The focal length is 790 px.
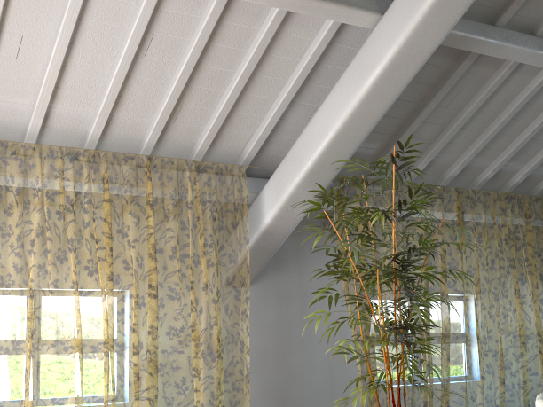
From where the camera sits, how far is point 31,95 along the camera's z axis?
5407 millimetres

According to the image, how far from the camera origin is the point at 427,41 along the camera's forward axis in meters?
5.01

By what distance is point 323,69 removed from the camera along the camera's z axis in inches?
231

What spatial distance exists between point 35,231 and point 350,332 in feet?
20.9

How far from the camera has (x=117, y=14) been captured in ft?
16.4

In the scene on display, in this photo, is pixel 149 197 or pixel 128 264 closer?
pixel 128 264

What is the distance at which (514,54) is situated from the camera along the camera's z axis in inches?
229

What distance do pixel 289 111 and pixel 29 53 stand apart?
2.01m

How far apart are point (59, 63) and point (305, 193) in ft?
6.80

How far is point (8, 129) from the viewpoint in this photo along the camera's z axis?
5.63m

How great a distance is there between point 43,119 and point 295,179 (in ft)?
6.12

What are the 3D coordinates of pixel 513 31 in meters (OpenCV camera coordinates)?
(1.81, -1.29, 5.88)

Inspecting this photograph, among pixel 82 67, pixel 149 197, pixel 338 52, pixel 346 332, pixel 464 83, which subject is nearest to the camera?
pixel 82 67

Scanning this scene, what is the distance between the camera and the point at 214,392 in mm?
10878

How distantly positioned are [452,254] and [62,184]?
10780mm

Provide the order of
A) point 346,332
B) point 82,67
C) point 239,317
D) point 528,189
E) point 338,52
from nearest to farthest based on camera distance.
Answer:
1. point 82,67
2. point 338,52
3. point 346,332
4. point 528,189
5. point 239,317

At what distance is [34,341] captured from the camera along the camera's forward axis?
34.5ft

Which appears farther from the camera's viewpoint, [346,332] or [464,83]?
[346,332]

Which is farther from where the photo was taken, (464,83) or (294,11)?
(464,83)

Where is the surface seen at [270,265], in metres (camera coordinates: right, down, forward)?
(-0.01, 0.58, 7.34)

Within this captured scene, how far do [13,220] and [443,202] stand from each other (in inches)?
262

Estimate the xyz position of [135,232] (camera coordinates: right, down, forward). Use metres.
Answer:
(-2.07, 0.45, 12.06)

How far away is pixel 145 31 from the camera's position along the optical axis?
5.17m
